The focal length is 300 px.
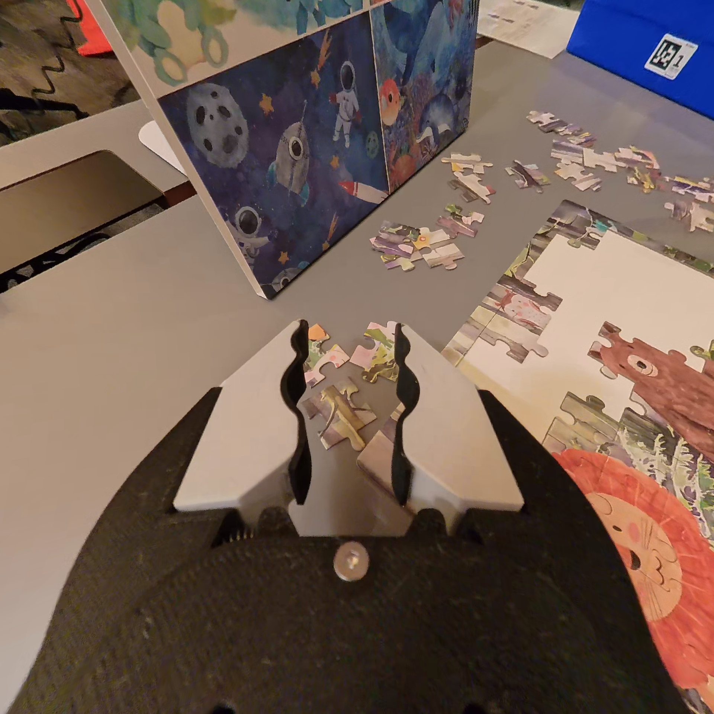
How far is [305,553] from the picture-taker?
0.051 meters

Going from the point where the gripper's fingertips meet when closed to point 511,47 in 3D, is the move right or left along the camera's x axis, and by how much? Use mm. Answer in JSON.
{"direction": "right", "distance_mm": 225}

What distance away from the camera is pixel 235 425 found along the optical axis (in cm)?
8.1

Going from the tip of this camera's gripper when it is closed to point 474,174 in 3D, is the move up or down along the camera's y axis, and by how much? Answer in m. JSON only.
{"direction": "up", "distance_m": 0.161}

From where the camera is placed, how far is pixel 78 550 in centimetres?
13.9

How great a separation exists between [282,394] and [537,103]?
0.478 meters

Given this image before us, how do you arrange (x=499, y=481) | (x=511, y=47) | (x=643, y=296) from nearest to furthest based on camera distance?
(x=499, y=481), (x=643, y=296), (x=511, y=47)

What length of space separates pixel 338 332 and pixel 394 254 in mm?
82

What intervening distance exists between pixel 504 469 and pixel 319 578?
0.047m

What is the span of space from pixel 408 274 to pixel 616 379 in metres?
0.152

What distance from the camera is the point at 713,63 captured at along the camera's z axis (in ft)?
1.102

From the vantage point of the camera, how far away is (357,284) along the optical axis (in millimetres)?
220

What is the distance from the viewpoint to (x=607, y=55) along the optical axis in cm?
40.2

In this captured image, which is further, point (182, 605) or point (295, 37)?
point (295, 37)

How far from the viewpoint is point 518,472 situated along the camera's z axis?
0.069m

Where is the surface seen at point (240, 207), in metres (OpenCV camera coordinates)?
(-0.064, -0.083, 0.165)

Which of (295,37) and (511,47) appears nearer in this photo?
(295,37)

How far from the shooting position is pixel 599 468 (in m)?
0.165

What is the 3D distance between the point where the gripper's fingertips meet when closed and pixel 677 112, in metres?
0.523

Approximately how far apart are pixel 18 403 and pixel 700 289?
46.4 cm

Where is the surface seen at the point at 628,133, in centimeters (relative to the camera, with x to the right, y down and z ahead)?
(30.3, -25.0, 33.5)

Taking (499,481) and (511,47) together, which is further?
(511,47)

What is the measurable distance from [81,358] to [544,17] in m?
0.805

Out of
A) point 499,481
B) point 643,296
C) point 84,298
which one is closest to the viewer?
point 499,481

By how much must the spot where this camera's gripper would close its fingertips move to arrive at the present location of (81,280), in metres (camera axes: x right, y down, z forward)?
(-0.193, -0.039, 0.058)

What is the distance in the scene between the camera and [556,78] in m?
0.394

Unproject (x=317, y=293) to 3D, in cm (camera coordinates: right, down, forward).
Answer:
(-2.8, -4.6, 21.5)
